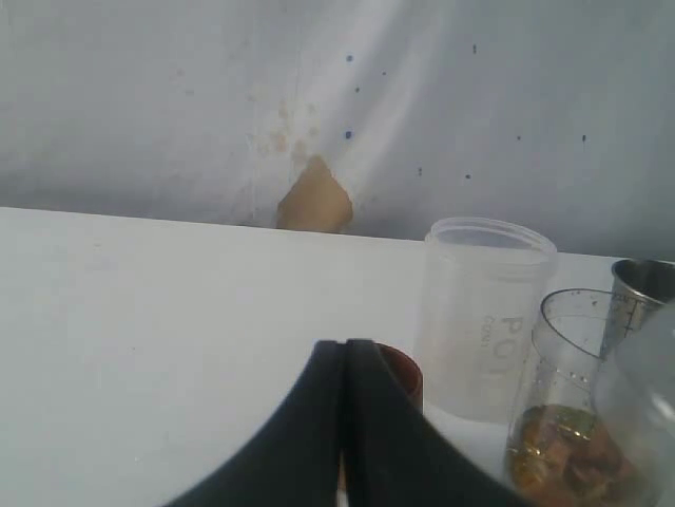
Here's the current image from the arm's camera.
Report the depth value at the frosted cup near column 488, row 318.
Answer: 38.6 cm from the camera.
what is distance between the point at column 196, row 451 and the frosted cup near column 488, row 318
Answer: I'd say 23.3 cm.
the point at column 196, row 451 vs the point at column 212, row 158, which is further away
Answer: Looks like the point at column 212, row 158.
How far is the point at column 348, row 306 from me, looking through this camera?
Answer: I'd estimate 57.9 cm.
